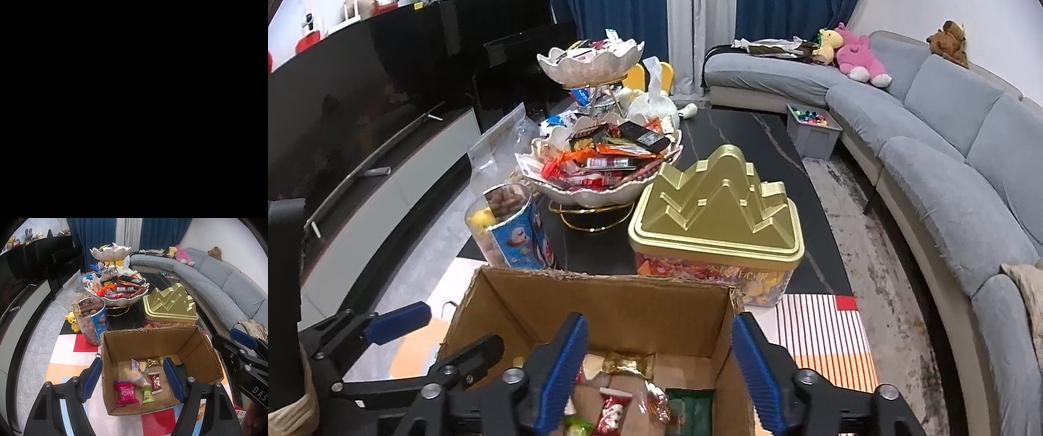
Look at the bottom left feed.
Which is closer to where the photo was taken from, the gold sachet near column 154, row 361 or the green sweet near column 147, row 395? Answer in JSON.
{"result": "green sweet"}
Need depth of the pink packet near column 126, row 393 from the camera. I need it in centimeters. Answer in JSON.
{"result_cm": 21.5}
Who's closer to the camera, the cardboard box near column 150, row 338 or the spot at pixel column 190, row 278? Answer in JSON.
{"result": "cardboard box near column 150, row 338"}
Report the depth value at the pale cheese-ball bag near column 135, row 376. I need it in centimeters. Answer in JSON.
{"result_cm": 25.6}
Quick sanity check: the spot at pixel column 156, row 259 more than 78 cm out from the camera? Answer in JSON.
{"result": true}
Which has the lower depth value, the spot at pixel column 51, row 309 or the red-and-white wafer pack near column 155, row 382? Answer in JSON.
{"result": "red-and-white wafer pack near column 155, row 382"}
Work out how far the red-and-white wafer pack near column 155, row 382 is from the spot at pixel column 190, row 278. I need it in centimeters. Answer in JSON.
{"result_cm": 138.1}
